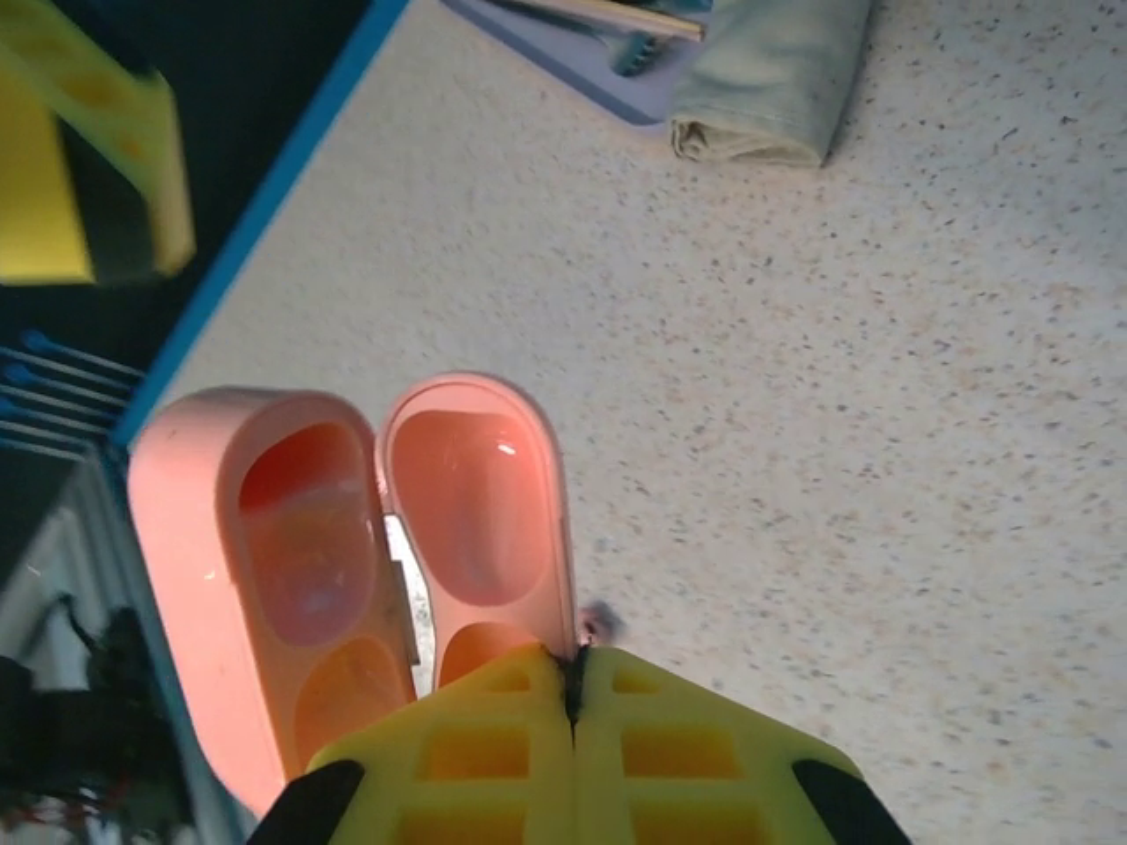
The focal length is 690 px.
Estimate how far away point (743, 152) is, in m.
0.320
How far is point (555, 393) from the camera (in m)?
0.371
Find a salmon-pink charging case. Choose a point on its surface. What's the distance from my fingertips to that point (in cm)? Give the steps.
Where the fingertips would meet: at (576, 685), depth ≈ 9.3 cm
Salmon-pink charging case: at (256, 506), depth ≈ 8.7 cm
Ahead = object depth - fingertip depth = 8.7 - 9.3 = -0.6 cm
Right of the fingertips ≈ -4.1 cm
Down from the fingertips ≈ -2.5 cm
Distance = √(ahead² + right² + down²) = √((-0.6)² + (-4.1)² + (-2.5)²) = 4.8 cm
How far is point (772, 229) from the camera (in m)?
0.322
